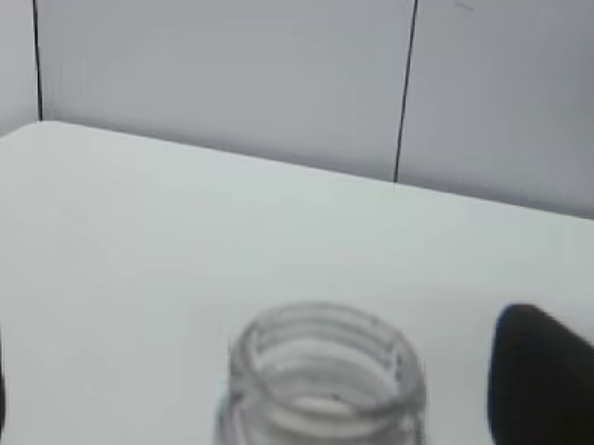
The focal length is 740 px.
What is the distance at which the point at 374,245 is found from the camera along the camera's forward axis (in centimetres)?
56.5

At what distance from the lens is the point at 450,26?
621 millimetres

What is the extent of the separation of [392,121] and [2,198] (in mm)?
341

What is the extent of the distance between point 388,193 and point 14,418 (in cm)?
37.2

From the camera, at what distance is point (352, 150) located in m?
0.688

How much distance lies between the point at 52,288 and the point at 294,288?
0.523 feet

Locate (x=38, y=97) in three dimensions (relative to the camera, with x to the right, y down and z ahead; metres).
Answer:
(-0.274, -0.132, 0.760)

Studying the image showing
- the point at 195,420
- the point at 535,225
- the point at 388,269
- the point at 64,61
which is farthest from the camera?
the point at 64,61

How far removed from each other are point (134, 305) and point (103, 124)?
0.329m

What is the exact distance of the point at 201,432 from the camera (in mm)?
383

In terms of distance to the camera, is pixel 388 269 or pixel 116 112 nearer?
pixel 388 269

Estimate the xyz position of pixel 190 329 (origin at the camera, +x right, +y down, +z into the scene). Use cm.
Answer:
(-6.4, 6.4, 45.4)

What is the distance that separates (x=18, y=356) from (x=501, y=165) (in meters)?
0.428

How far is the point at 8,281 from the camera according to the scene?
0.482 metres

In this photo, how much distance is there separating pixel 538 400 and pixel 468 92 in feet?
1.838

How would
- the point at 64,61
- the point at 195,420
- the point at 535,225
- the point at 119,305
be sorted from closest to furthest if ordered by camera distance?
the point at 195,420
the point at 119,305
the point at 535,225
the point at 64,61

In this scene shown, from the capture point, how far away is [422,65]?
25.24 inches

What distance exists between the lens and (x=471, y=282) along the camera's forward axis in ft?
1.748

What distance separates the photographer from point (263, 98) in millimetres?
690

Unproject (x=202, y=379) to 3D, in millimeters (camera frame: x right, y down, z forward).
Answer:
(-52, 85, 416)

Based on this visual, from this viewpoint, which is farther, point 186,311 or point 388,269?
point 388,269

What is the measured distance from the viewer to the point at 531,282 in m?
0.540
